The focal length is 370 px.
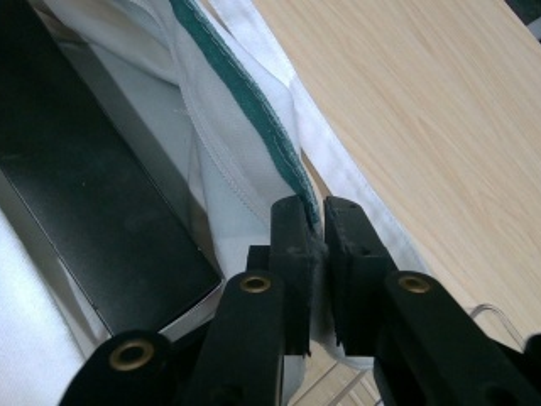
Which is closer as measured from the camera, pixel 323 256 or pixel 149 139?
pixel 323 256

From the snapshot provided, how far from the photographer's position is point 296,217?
0.304ft

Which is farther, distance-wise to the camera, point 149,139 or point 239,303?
point 149,139

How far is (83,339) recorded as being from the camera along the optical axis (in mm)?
175

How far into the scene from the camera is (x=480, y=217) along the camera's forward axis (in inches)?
10.50

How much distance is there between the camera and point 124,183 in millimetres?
162

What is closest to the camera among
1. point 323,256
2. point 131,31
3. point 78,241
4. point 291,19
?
point 323,256

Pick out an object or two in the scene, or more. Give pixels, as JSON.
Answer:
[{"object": "bag", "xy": [240, 93]}]

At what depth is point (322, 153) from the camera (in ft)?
0.801

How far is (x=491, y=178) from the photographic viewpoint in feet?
0.911

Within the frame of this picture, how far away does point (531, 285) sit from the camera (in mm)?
262

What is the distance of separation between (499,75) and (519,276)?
0.560 feet

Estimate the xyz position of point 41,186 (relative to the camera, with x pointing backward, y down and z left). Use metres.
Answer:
(-0.156, -0.007, 0.095)

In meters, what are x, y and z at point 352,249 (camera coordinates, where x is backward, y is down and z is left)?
(-0.077, 0.010, -0.017)

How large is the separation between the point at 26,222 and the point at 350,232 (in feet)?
0.588

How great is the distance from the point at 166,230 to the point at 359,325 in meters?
0.106

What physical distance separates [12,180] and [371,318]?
0.502 ft

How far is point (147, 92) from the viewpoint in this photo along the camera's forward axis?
235mm
